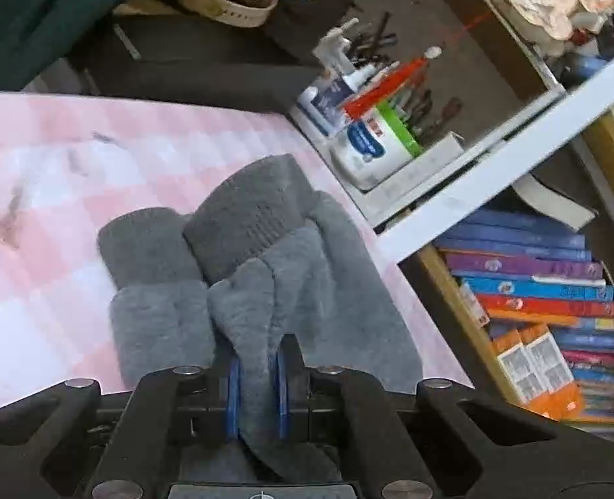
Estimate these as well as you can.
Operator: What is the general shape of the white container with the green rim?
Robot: Roughly cylindrical
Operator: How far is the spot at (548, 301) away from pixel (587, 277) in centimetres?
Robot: About 6.8 centimeters.
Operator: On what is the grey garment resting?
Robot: The grey garment is resting on a pink and white checked surface.
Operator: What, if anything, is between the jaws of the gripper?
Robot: A portion of grey fabric is between the jaws of the gripper.
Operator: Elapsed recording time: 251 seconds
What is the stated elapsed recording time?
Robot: 251 seconds
